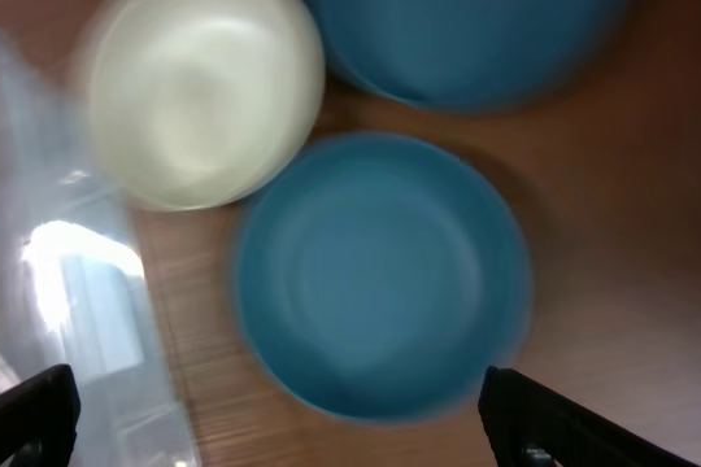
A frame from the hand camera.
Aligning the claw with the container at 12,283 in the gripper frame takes 280 millimeters to the left and 150 millimeters down.
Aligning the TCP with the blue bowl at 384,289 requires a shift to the right.
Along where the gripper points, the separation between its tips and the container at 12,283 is 286 millimeters.
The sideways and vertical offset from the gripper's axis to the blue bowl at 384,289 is 73 millimeters to the right and 107 millimeters down.
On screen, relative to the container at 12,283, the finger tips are lower.
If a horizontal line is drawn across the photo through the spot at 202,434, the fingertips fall above it.
